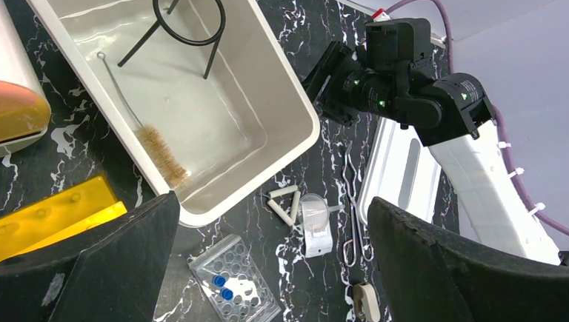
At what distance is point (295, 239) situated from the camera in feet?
1.77

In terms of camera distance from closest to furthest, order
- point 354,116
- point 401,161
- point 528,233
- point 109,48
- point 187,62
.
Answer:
1. point 528,233
2. point 109,48
3. point 187,62
4. point 354,116
5. point 401,161

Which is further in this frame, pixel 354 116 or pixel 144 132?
pixel 354 116

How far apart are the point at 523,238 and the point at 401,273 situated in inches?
12.71

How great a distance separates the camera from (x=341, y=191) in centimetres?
60.9

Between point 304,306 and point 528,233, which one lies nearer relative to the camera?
point 528,233

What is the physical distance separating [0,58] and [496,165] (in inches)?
17.33

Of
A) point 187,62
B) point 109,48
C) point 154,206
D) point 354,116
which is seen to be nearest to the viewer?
point 154,206

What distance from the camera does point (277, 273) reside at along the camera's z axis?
51.5cm

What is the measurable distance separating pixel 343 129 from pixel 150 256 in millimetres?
548

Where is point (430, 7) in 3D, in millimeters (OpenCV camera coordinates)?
(340, -360, 752)

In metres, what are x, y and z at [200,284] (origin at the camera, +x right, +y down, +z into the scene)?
(-0.118, 0.173, 0.443)

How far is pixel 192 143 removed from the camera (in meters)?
0.46

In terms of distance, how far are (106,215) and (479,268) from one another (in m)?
0.33

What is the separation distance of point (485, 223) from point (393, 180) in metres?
0.31

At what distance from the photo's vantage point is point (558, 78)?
0.70 metres

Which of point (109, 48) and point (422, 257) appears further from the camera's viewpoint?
point (109, 48)

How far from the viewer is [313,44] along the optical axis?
24.19 inches

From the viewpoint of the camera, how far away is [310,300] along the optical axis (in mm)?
545

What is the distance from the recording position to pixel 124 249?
9.6cm

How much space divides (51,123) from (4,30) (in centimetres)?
18.5

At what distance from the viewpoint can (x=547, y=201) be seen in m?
0.69

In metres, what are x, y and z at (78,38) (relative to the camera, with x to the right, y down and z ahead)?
(-0.257, -0.153, 0.388)
